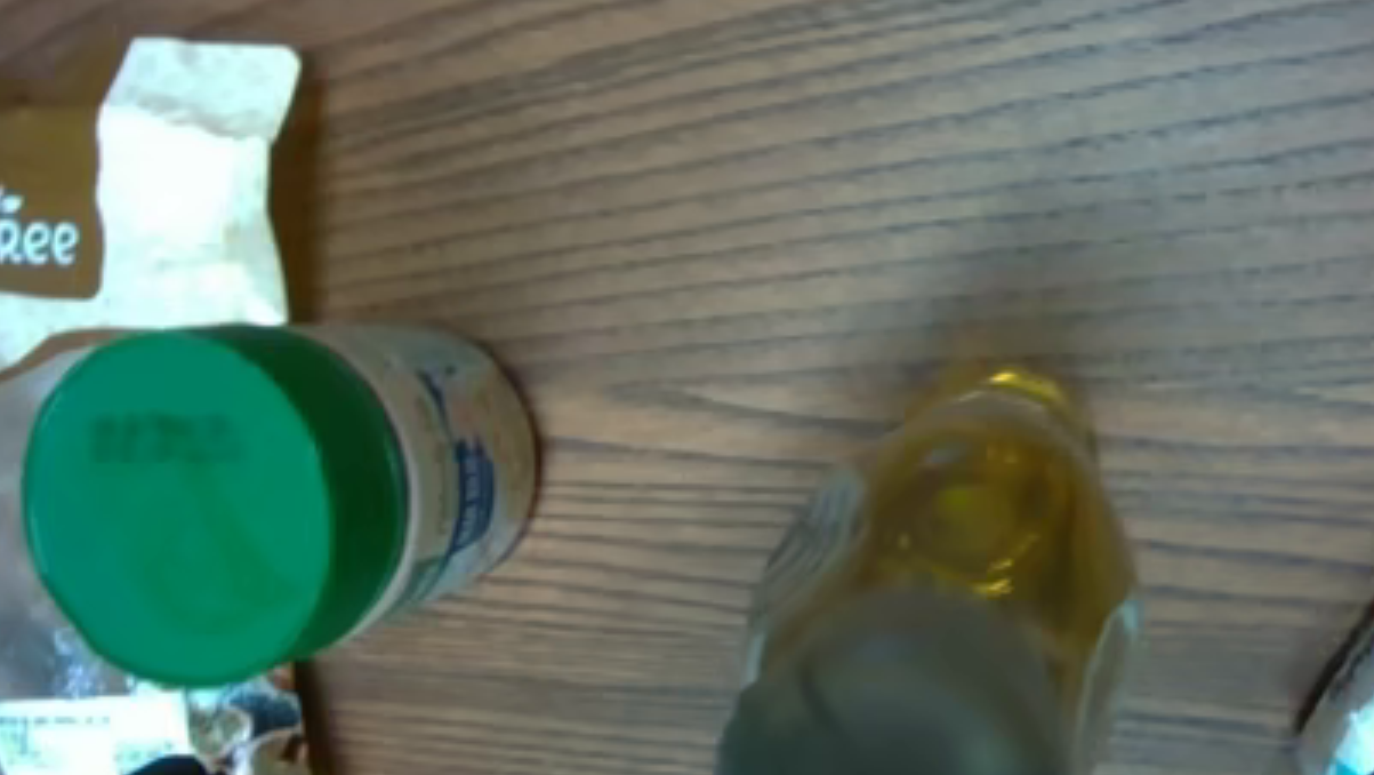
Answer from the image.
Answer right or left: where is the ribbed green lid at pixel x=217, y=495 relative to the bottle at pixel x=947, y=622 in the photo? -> left
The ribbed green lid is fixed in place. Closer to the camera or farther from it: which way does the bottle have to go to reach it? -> farther
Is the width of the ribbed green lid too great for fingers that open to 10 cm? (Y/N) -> N
